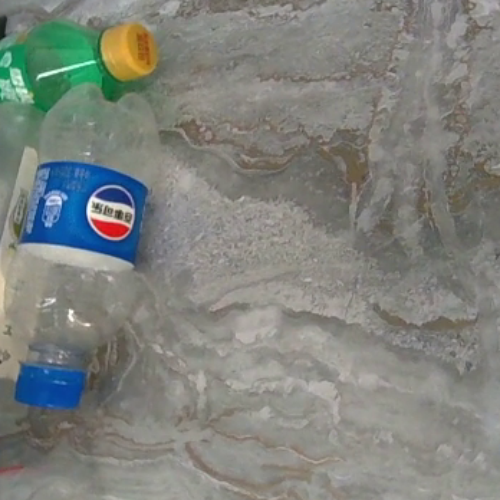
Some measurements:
Please indicate whether the labelled green plastic bottle at (32, 66) is to the left or right of the robot's gripper in the image.
=> left
the move from the Pepsi bottle at (71, 295) to the labelled green plastic bottle at (32, 66) in camera left/right, up/down, forward/back? [inches] A rough figure will do.
=> left 2 inches, then up 5 inches, then forward 3 inches
